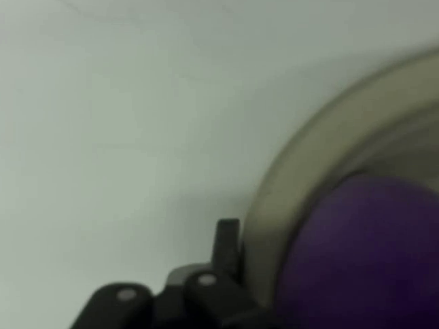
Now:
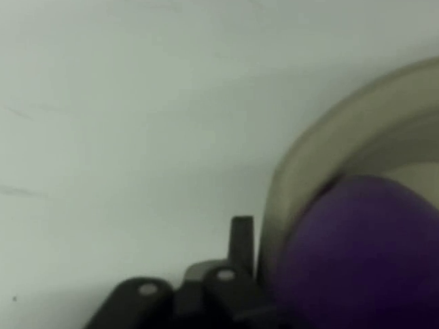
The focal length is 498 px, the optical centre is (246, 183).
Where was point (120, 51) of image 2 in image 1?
[72, 71]
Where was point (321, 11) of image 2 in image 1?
[311, 23]
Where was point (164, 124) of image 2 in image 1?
[124, 158]
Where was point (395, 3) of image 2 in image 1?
[401, 14]
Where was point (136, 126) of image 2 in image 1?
[91, 161]
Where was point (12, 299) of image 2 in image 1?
out of view
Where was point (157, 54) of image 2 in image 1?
[116, 74]
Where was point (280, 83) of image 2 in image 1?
[263, 109]
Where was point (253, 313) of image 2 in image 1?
on the gripper
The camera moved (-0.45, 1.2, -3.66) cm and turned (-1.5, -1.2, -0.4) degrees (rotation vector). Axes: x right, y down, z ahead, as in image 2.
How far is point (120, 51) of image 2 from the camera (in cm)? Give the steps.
Same point in image 1: (72, 71)
Lens distortion: small
Corrected for the turn = (72, 71) rotated by (1.5, 1.2, 0.4) degrees = (83, 57)
Shift in x = 83 - 120 = -37 px
Pixels from centre = 83 - 246 = -163 px
Depth = (focal length * move right - pixels from centre * move ahead) / shift = (498 * (-0.45) - (-163) * (-3.66)) / (-37) = (-224.1 - 596.58) / (-37) = -820.68 / (-37) = 22.2 cm
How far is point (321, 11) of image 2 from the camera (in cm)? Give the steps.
Same point in image 1: (311, 23)
Lens distortion: small
Corrected for the turn = (311, 23) rotated by (1.5, 1.2, 0.4) degrees = (323, 8)
Shift in y = 8 - 11 = -3 px, too small to triangulate
Depth ≈ 20.6 cm
